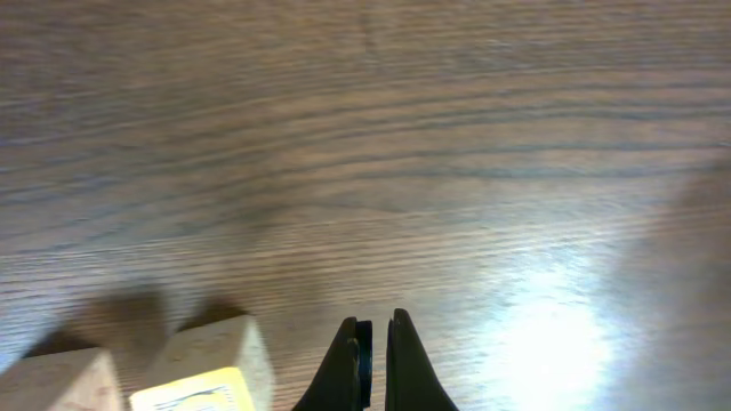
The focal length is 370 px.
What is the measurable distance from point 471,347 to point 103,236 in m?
0.139

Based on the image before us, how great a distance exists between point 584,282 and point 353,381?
12.2 centimetres

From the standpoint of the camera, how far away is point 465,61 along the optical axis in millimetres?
123

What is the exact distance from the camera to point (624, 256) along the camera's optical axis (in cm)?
14.8

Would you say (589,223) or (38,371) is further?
(589,223)

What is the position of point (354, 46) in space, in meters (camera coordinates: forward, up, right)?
(0.118, 0.051, -0.004)

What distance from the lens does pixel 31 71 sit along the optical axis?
10.8cm

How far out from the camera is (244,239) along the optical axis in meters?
0.127

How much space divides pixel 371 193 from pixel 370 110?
0.092 feet

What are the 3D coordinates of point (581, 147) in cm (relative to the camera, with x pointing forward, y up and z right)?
(13.5, 2.1, 7.9)

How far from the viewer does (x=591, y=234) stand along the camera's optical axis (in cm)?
14.4

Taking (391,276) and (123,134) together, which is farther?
(391,276)

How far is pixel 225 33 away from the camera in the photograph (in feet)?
0.369

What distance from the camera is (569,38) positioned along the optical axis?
0.126m

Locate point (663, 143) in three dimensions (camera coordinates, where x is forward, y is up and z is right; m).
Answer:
(0.139, 0.024, 0.113)

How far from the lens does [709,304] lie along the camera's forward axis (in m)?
0.159

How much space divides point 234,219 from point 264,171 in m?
0.019

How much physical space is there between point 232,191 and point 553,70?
0.385 feet

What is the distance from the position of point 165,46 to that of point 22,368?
0.113 metres

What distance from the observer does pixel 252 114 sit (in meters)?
0.118
